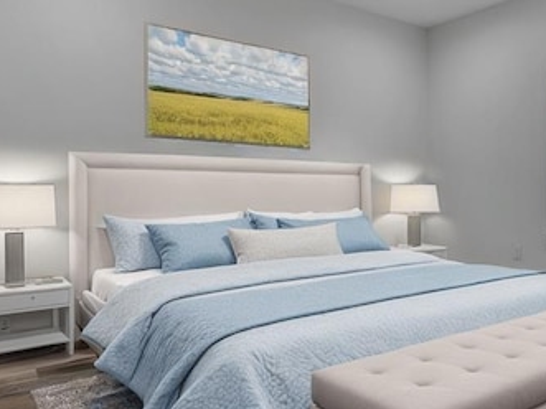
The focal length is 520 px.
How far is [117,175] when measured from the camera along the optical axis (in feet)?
12.9

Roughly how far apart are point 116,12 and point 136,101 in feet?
2.13

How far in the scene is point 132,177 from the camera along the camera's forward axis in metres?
3.96

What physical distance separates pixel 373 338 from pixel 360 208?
304 cm

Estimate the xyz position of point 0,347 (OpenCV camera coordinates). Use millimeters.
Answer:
(-1594, 847, 3449)

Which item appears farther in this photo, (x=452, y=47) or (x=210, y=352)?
(x=452, y=47)

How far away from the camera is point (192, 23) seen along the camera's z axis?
13.8 feet

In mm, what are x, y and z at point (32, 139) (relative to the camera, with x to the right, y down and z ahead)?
(-1574, -444, 3757)

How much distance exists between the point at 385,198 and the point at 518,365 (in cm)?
369

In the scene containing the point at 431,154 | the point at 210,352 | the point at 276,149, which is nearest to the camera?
the point at 210,352

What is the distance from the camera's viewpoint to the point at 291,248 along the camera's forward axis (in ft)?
11.6

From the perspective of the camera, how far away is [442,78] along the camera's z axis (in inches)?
211

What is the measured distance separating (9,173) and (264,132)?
187cm

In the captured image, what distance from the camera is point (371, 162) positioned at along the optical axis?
517cm

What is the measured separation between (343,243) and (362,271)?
81cm

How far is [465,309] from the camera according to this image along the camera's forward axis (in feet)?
7.47

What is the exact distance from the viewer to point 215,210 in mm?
4206

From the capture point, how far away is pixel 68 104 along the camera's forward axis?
3854 millimetres

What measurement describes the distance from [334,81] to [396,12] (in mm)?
1050

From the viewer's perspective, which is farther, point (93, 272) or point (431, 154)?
point (431, 154)

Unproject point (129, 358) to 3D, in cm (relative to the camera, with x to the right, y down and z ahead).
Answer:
(-61, 67, 244)

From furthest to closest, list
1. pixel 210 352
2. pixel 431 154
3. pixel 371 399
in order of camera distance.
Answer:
pixel 431 154
pixel 210 352
pixel 371 399

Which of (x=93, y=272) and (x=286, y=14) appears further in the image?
(x=286, y=14)
